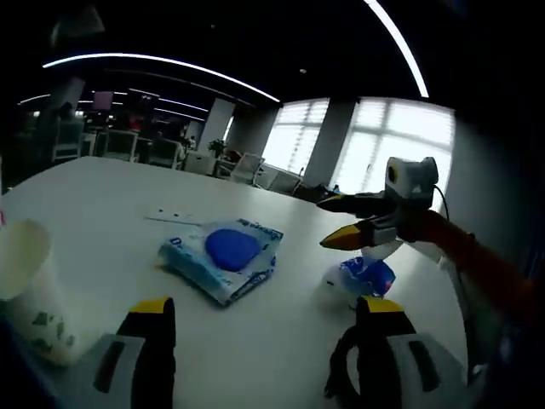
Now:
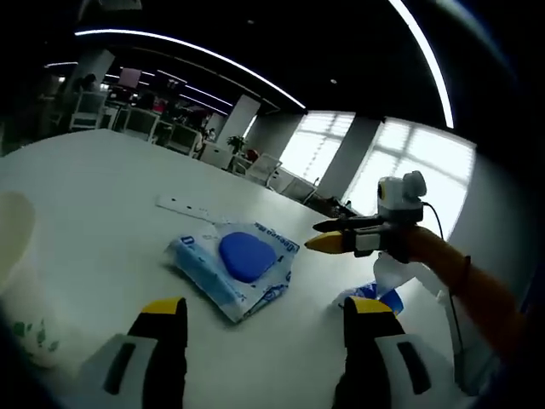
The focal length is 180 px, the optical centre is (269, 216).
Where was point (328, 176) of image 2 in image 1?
[312, 165]
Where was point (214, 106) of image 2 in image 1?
[190, 115]
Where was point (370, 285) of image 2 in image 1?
[355, 259]
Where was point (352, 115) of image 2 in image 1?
[326, 101]
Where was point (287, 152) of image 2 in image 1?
[268, 148]
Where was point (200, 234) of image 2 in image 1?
[187, 235]
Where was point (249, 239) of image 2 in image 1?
[234, 234]
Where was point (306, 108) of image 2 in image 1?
[280, 101]
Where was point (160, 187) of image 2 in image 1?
[147, 201]
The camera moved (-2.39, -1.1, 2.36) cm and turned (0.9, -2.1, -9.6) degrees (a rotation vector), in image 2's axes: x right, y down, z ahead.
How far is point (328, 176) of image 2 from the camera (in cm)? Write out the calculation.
In image 1: (312, 165)
Lens distortion: small
Corrected for the turn = (312, 165) rotated by (-0.9, 2.1, 9.6) degrees = (327, 176)
Parallax in x = 327 - 328 = -1 px, too small to triangulate
Depth by eye ≈ 302.0 cm
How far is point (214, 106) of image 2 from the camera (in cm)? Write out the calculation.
In image 1: (190, 115)
Lens distortion: too large to triangulate
Depth by eye ≈ 468.0 cm
